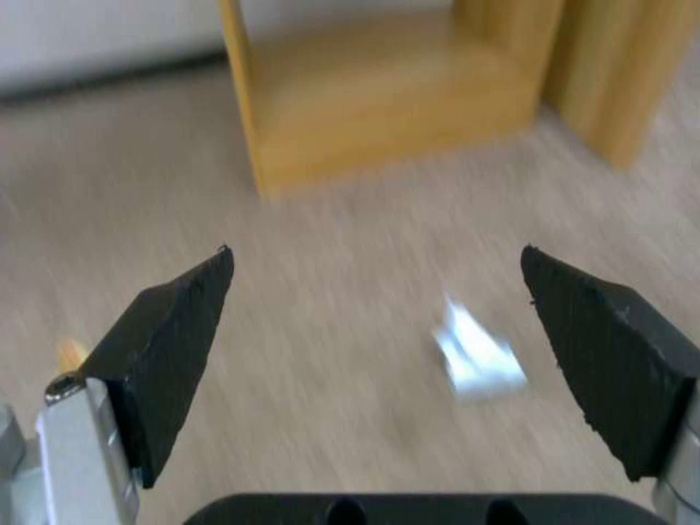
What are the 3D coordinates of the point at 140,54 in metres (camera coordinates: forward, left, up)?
(0.881, 0.517, 0.387)

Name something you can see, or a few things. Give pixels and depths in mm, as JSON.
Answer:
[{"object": "white paper", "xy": [477, 355], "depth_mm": 439}]

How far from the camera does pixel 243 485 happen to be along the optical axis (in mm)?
375

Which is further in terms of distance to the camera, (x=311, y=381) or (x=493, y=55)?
(x=493, y=55)

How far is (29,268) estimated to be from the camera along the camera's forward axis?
1.771ft

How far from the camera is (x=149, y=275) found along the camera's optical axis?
1.722 feet

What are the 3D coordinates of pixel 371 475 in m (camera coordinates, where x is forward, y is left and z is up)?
(0.376, -0.025, -0.170)

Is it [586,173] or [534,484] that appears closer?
[534,484]

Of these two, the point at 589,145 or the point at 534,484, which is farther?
the point at 589,145

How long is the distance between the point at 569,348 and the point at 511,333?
0.39 m

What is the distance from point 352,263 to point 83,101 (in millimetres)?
693

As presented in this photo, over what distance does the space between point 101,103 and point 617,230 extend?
1.00 meters

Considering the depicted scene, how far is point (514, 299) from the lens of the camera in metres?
0.48

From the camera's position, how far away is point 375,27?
0.70 metres

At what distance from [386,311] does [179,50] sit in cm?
76.4

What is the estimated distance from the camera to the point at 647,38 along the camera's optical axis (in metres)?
0.55

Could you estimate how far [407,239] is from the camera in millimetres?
539

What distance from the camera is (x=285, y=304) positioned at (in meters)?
0.49
